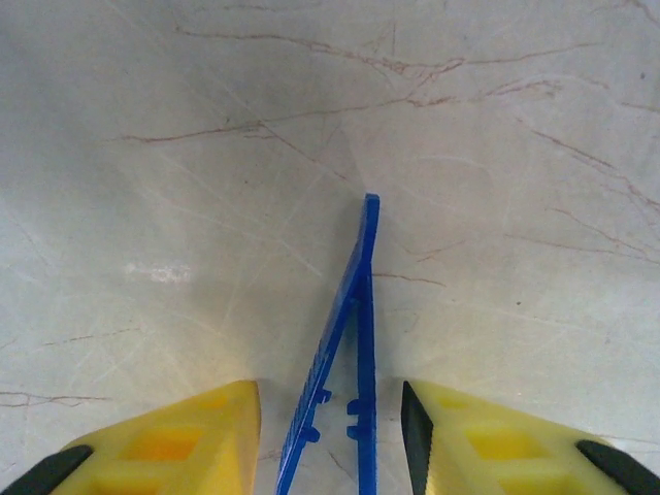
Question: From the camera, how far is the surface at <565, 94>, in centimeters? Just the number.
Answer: 7.1

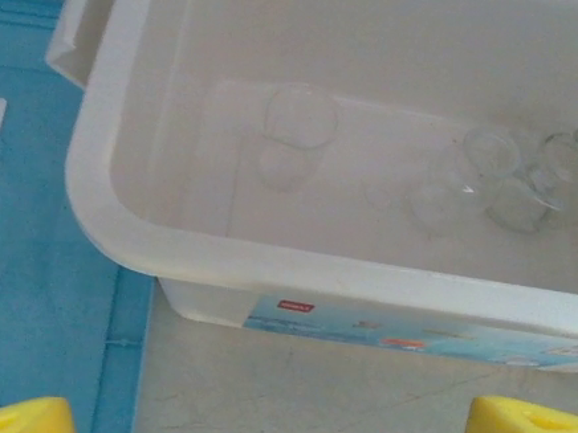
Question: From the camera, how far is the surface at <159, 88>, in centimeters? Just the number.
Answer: 22.2

